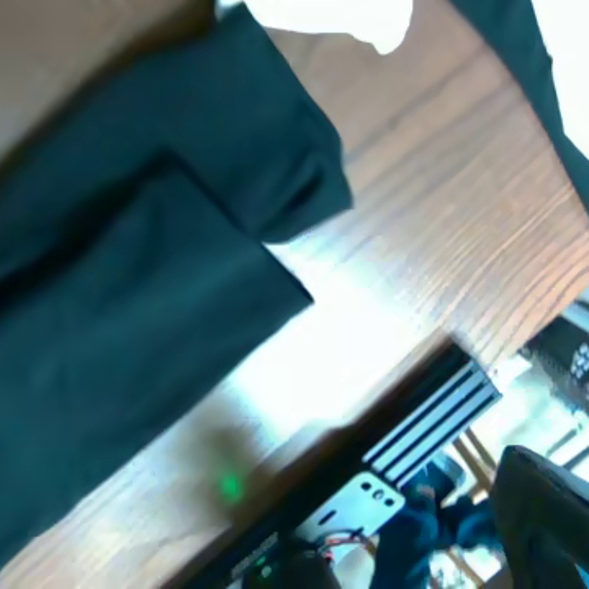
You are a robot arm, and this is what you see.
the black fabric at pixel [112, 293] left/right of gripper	Left
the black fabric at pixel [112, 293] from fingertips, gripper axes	Left: 2.2 inches, down: 1.2 inches and forward: 5.8 inches
